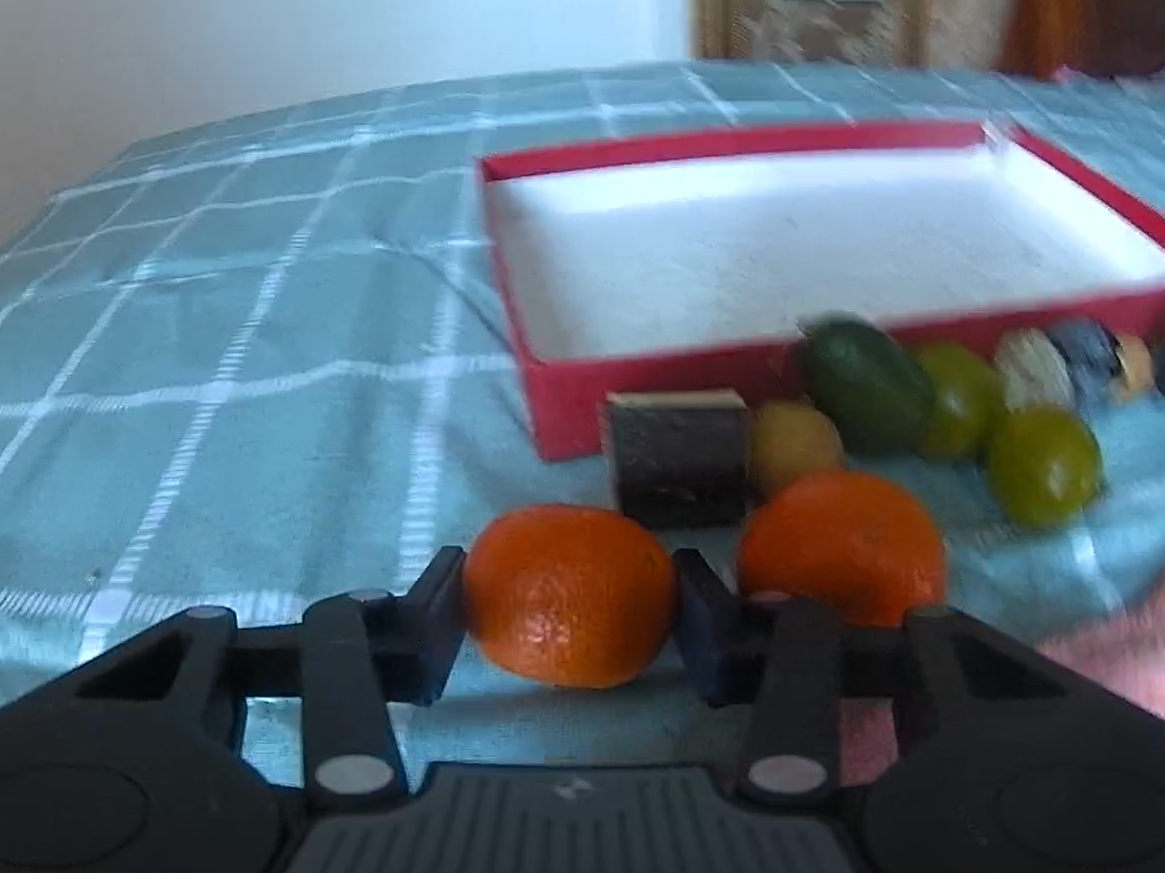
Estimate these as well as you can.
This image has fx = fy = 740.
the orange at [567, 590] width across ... 0.037 metres
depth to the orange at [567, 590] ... 0.122 metres
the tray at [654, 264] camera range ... 0.306 metres
